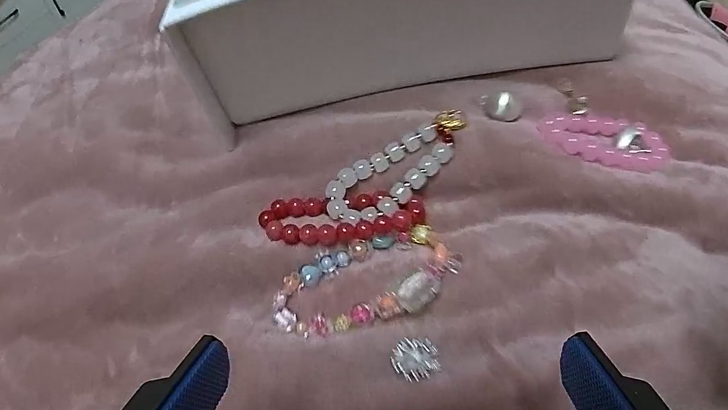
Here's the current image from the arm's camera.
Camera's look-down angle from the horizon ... 55°
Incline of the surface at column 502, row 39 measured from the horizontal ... 84°
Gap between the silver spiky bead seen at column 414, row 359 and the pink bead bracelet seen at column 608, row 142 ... 13cm
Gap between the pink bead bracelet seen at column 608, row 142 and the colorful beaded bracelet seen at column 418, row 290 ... 9cm
